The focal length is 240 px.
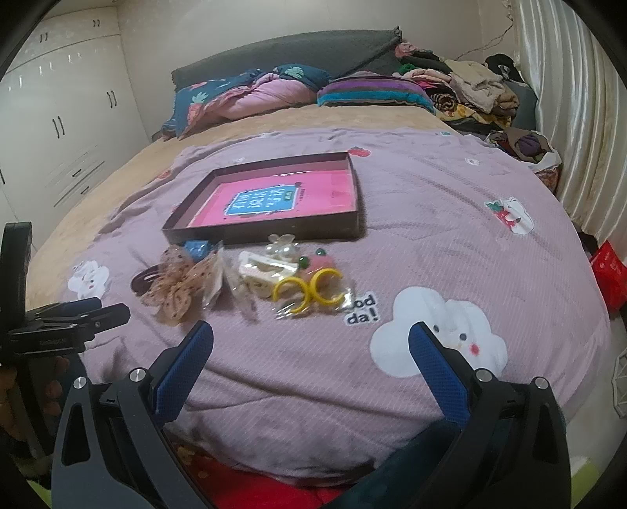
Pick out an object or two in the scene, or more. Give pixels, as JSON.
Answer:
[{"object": "yellow rings", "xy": [307, 294]}]

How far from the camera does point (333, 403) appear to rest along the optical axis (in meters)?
0.184

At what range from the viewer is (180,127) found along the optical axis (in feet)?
3.895

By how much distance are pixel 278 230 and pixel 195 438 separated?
28.9 centimetres

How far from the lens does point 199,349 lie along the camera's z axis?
3.74 inches

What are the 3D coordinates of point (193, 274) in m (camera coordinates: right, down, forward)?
(-0.137, 0.020, 0.255)

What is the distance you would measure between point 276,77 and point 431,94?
99.9 centimetres

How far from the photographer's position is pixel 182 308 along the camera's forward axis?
225 mm

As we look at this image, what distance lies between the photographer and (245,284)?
0.890 ft

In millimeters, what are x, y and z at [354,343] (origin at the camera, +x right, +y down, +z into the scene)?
(40, 80, 213)

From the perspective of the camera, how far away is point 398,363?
0.193 metres

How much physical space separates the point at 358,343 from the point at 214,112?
1.475 m

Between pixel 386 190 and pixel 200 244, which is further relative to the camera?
pixel 386 190

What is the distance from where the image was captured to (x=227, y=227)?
0.310 meters

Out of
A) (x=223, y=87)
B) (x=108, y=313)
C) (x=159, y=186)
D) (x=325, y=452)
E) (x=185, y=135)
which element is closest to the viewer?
(x=108, y=313)

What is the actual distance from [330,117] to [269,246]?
0.823m

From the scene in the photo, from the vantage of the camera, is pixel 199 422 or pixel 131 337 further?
pixel 131 337

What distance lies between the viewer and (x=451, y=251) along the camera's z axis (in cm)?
26.6
